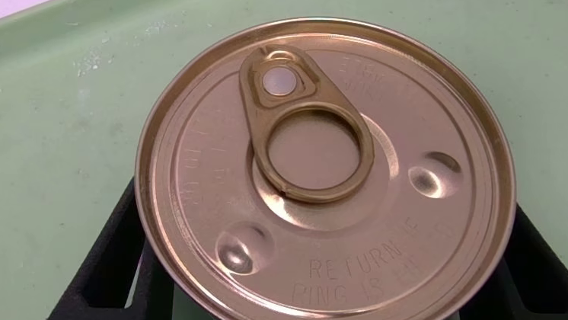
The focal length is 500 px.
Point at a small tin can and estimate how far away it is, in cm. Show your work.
Location: (326, 168)
Edges: (151, 244), (499, 124)
Size in pixels = √((499 - 151)² + (244 - 124)²) = 368 px
True size ≈ 6.6 cm
Distance from the camera = focal length · true size / size in pixels = 500 · 6.6 / 368 = 9.0 cm
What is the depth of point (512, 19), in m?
0.145
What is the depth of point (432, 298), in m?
0.077
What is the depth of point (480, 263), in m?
0.080
